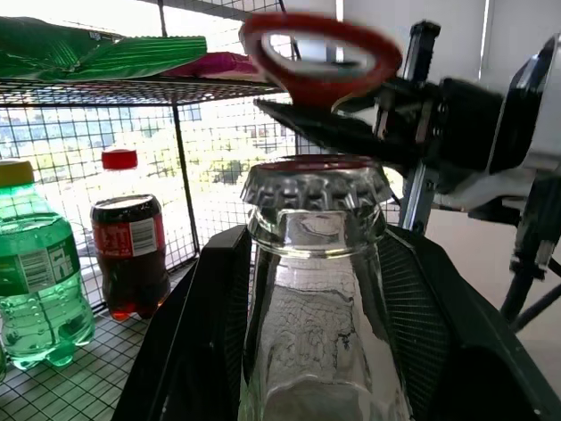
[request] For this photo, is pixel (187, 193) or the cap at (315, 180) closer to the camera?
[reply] The cap at (315, 180).
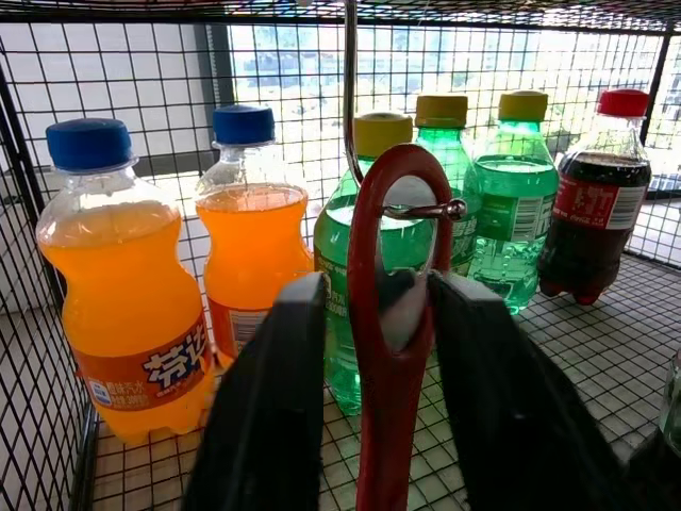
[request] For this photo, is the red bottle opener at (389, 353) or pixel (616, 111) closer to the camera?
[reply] The red bottle opener at (389, 353).
